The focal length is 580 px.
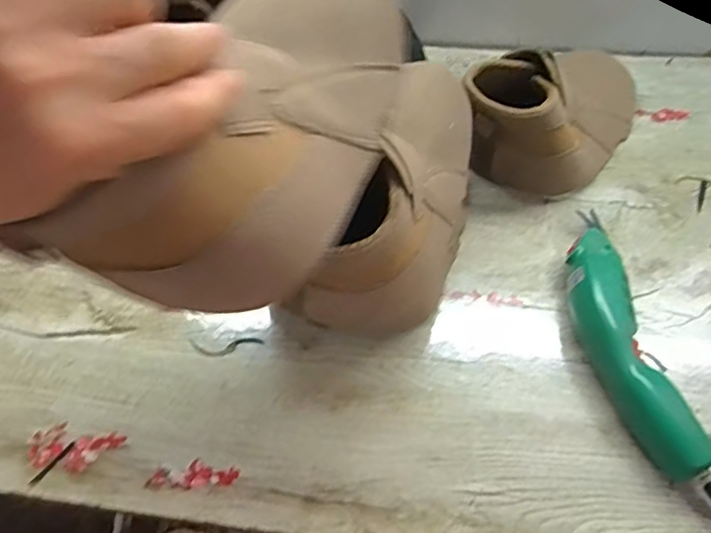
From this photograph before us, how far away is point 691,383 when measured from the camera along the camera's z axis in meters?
0.474

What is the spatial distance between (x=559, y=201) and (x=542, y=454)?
26.8cm

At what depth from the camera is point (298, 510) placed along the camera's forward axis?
0.419 metres

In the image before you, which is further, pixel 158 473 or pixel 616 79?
pixel 616 79

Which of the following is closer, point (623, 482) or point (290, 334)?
point (623, 482)

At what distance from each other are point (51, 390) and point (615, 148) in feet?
2.006

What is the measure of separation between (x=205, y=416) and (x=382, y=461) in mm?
146

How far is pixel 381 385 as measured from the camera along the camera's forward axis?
477 millimetres

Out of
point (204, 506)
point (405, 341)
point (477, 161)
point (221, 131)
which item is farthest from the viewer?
point (477, 161)

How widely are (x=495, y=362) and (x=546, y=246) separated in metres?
0.142

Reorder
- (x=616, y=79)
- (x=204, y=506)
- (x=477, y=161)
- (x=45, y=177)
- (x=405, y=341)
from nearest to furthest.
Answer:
(x=45, y=177) < (x=204, y=506) < (x=405, y=341) < (x=477, y=161) < (x=616, y=79)

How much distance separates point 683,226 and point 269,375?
0.430 meters

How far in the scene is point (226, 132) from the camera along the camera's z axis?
0.779 feet

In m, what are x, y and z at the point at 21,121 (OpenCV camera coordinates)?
(-0.097, -0.042, 0.167)

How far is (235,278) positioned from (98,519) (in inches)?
27.84

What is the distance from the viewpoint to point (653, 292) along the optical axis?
0.529 m

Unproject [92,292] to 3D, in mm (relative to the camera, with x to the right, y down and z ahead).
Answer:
(-245, 24, 538)

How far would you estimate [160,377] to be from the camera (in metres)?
0.485

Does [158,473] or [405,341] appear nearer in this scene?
[158,473]

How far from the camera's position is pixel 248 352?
499 millimetres

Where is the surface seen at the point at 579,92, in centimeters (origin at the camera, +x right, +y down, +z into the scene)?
(24.1, -18.7, 62.1)

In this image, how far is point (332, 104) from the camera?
0.999ft

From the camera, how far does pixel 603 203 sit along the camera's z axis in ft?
1.947
